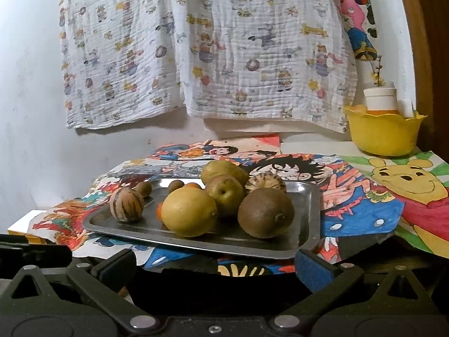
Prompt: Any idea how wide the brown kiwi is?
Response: The brown kiwi is roughly 0.060 m across.

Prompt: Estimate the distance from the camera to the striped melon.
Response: The striped melon is at a depth of 0.313 m.

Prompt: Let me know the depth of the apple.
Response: Judging by eye, the apple is 0.283 m from the camera.

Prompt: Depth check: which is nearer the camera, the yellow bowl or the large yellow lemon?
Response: Of the two, the yellow bowl and the large yellow lemon, the one nearest the camera is the large yellow lemon.

